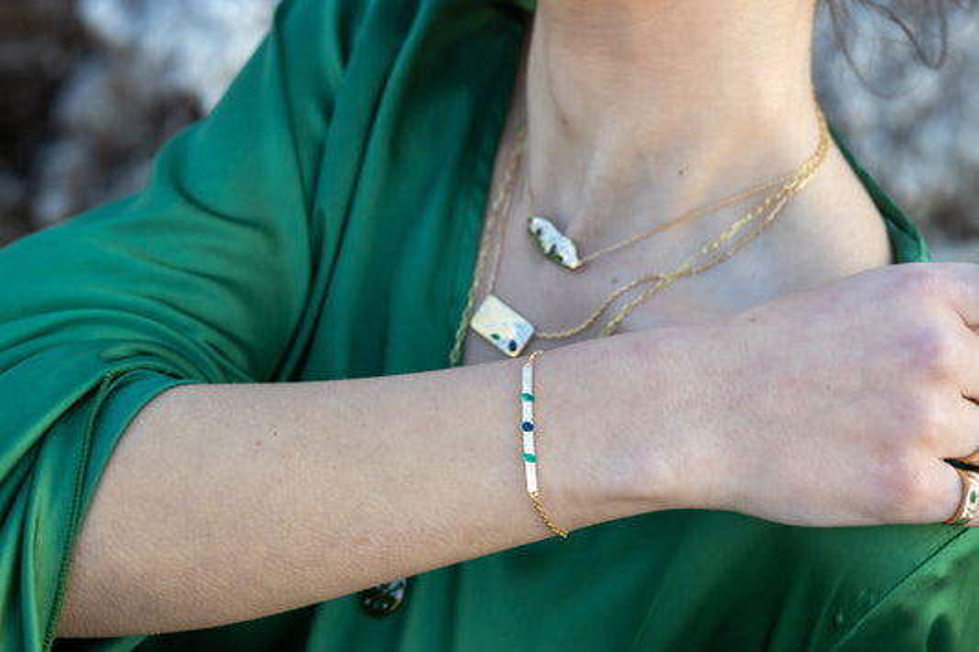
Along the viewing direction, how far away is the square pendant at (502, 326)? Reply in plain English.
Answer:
Relative to the camera, the square pendant at (502, 326) sits at a depth of 55.3 cm.
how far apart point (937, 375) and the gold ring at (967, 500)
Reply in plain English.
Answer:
In the real scene, point (937, 375) and the gold ring at (967, 500) are separated by 3.9 cm, point to point.
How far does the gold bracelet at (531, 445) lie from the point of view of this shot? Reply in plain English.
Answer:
From the lens, the gold bracelet at (531, 445) is about 44.4 cm away.
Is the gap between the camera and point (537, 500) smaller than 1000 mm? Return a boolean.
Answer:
true
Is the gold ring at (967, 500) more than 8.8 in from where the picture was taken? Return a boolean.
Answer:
true
